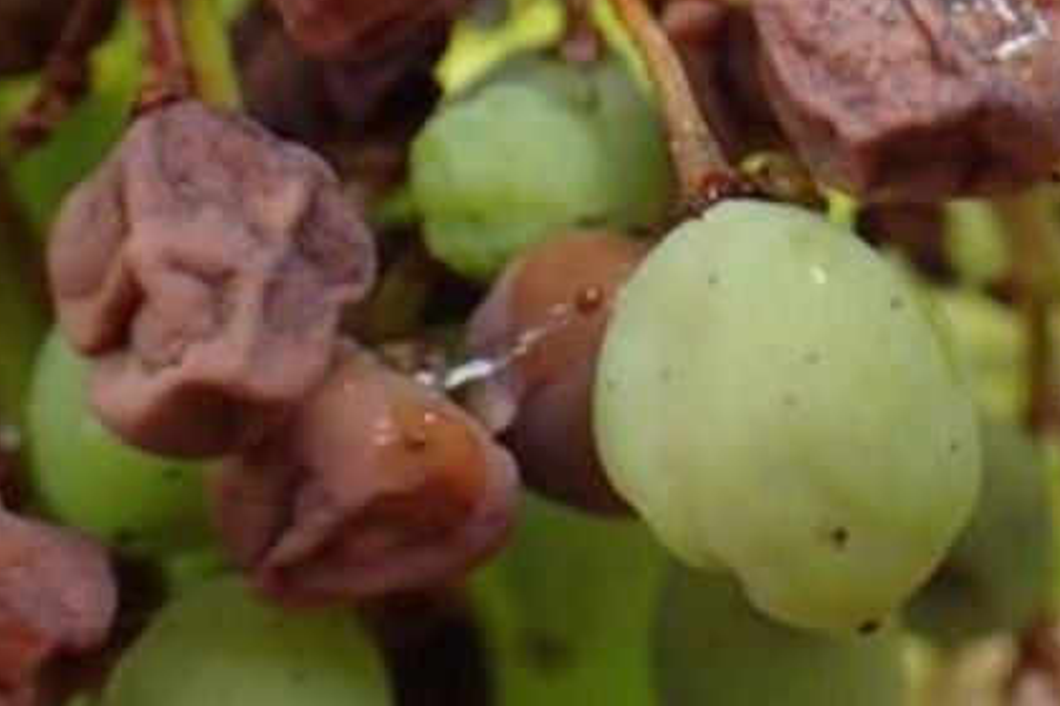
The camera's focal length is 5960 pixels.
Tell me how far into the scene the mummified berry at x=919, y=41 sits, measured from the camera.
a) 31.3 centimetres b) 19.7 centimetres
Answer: b)
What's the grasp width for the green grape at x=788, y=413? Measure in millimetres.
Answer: 14 millimetres
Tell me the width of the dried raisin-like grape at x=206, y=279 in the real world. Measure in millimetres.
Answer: 11 millimetres
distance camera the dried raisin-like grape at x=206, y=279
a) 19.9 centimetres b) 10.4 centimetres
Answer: a)
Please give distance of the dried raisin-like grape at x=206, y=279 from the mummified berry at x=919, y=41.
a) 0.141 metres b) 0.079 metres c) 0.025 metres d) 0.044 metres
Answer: c)
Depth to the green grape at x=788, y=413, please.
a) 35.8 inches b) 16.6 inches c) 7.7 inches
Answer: c)
